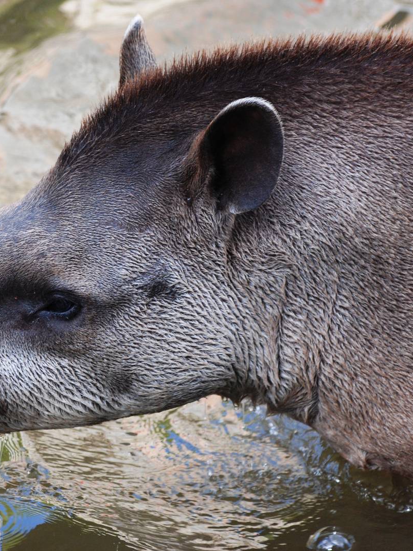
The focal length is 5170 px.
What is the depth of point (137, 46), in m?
4.82
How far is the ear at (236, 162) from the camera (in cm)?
465.0
